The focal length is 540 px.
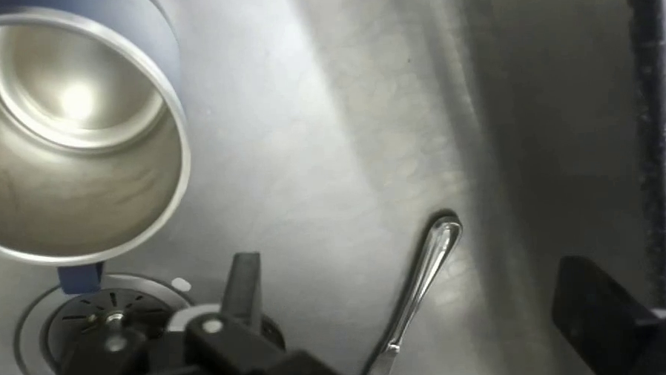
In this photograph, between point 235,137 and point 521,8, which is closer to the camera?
point 521,8

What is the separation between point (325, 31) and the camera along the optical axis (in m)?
0.27

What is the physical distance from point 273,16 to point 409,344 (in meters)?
0.24

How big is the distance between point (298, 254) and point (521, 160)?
0.450 feet

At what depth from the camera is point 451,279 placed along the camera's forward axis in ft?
1.20

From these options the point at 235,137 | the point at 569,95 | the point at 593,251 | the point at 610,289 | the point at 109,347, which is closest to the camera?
the point at 109,347

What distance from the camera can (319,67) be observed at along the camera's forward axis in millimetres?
275

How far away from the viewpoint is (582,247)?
25.8 cm

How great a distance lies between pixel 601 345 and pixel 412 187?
0.622 ft

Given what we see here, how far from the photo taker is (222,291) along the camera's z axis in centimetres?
32.9

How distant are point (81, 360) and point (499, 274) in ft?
1.03

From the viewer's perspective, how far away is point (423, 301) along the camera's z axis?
1.211ft

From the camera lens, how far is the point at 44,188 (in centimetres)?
22.4

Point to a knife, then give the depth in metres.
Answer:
(431, 257), 0.348 metres

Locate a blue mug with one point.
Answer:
[155,27]

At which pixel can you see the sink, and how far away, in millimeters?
[297,160], 297 millimeters

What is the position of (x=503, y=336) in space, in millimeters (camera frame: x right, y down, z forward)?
(124, 109, 400)

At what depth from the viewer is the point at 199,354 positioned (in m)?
0.11

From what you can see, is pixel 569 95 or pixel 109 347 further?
pixel 569 95

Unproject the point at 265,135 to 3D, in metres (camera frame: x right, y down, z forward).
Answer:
(-0.036, -0.027, 0.286)
